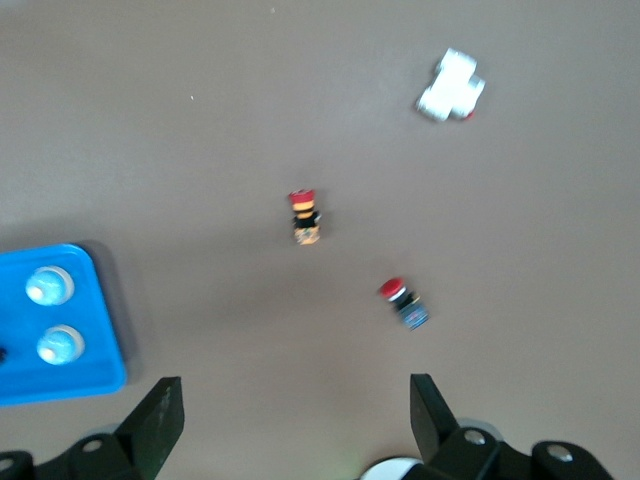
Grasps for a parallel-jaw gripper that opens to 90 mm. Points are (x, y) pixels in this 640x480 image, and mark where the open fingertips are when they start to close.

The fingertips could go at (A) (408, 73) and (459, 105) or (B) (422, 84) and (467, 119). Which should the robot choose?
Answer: B

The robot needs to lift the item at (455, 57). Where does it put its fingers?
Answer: [[425, 78], [476, 108]]

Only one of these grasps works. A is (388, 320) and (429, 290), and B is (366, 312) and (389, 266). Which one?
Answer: A

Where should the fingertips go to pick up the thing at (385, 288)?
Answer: [[389, 311], [420, 289]]

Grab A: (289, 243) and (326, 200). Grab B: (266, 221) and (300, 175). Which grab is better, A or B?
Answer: A

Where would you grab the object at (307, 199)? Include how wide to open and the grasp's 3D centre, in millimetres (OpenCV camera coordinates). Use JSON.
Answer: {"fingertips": [[288, 217], [325, 214]], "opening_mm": 56, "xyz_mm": [-23, -38, 587]}

